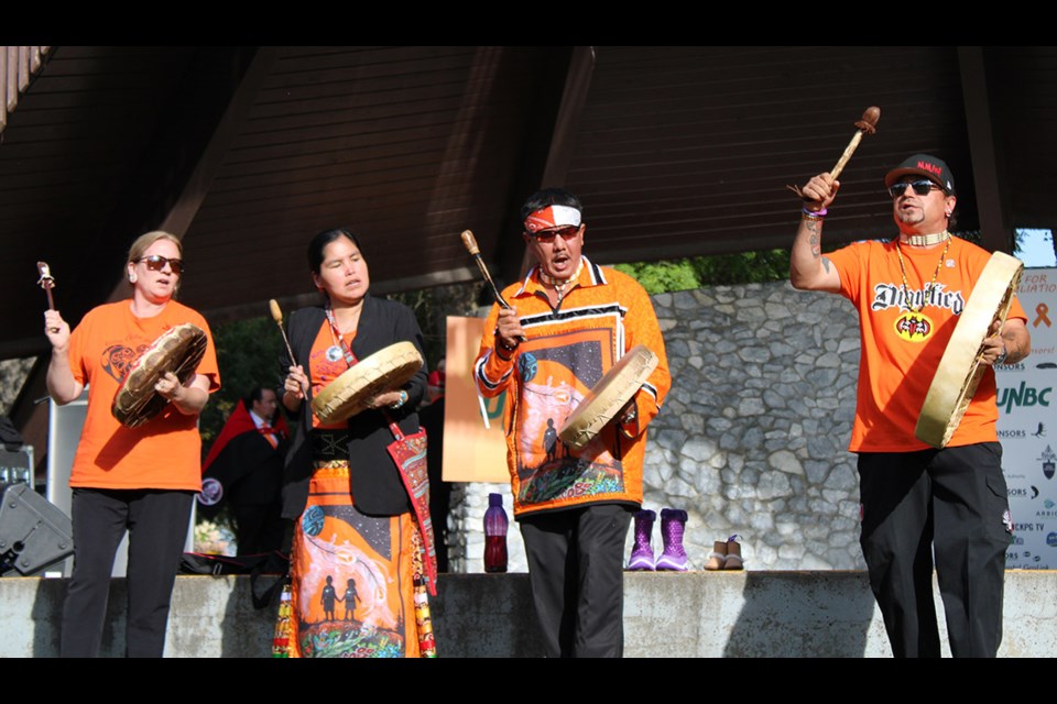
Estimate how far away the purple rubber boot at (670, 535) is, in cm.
600.8
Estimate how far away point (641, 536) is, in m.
5.938
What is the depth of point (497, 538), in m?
6.273
